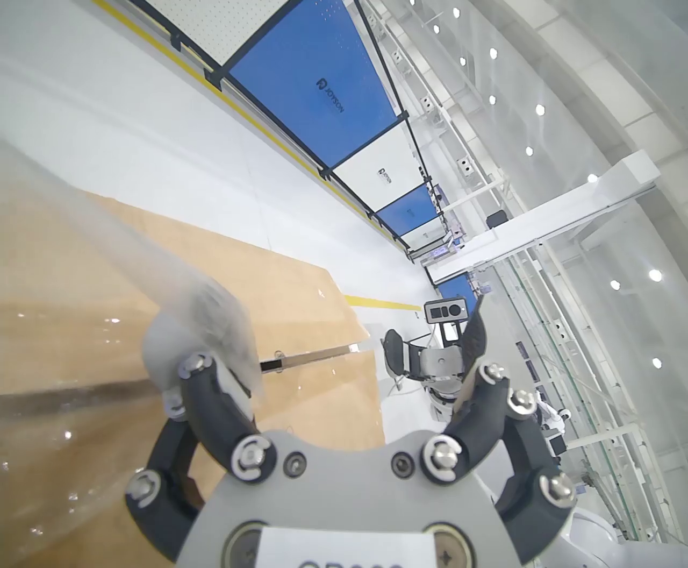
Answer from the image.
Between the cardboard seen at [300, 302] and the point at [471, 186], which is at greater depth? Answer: The point at [471, 186], it's more distant.
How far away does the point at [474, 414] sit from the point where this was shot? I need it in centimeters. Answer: Close to 7.1 cm.
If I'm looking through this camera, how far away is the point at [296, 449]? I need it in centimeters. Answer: It's roughly 6.1 cm from the lens.
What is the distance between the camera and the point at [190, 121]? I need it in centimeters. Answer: I'd say 140.5 cm.
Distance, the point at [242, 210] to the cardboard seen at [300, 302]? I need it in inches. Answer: The distance is about 57.3 in.
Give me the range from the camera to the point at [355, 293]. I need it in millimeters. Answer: Depth: 2463 mm.
